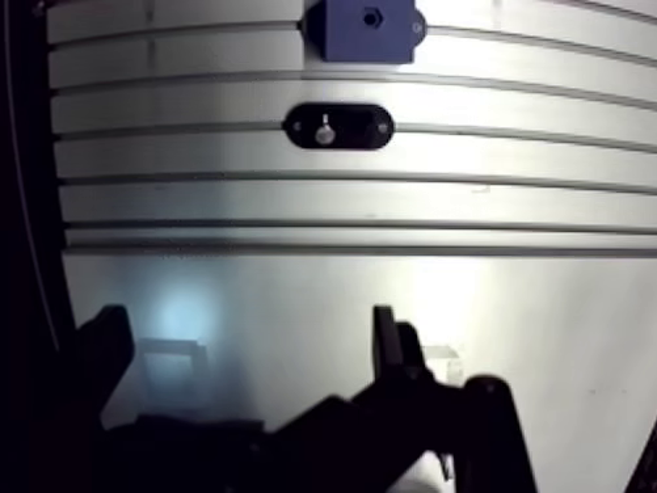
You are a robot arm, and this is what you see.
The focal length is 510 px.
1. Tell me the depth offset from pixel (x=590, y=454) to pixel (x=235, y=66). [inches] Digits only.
-6.2
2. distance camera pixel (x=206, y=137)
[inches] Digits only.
19.2
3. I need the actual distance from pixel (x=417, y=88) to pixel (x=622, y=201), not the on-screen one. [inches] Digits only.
10.7
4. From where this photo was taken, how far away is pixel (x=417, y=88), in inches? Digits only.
18.6
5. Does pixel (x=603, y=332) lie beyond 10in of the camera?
Yes
